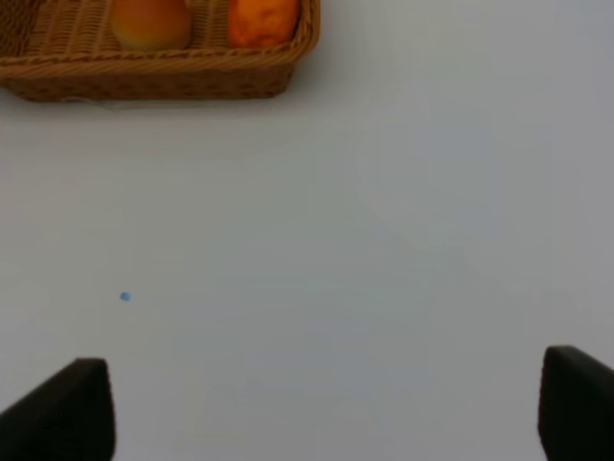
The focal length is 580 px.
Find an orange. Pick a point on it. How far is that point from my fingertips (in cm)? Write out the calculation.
Where the fingertips would meet: pixel (328, 383), depth ≈ 12.0 cm
Orange: pixel (261, 20), depth ≈ 44.3 cm
Ahead = object depth − fingertip depth = 44.3 − 12.0 = 32.3 cm
Right of the fingertips ≈ -3.8 cm
Down from the fingertips ≈ -19.3 cm
Total distance = √(ahead² + right² + down²) = √(32.3² + (-3.8)² + (-19.3)²) = 37.8 cm
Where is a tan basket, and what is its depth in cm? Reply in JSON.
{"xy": [153, 82], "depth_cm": 45.8}
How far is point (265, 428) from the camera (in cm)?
35.2
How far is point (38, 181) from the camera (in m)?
0.457
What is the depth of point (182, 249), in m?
0.421
